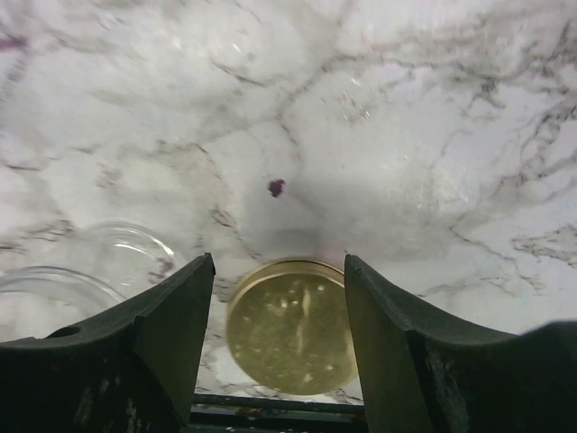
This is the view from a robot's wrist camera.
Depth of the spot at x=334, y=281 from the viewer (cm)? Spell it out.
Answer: Eighteen centimetres
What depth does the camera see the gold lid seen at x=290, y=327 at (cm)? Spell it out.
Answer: Nineteen centimetres
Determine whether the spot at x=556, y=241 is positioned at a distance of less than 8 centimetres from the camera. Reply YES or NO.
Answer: NO
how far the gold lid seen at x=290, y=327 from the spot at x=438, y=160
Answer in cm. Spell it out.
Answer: Eleven centimetres
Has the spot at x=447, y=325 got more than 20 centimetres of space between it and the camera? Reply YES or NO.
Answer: NO
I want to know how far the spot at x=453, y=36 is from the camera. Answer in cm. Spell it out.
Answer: Fifteen centimetres
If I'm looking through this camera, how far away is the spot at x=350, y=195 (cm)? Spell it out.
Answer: Seventeen centimetres
